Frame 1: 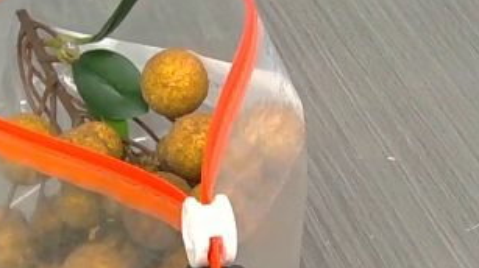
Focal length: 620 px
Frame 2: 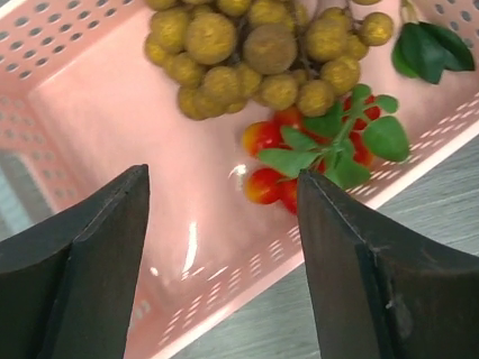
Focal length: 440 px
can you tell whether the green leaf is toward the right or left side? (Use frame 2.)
Right.
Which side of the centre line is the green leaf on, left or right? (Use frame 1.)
Left.
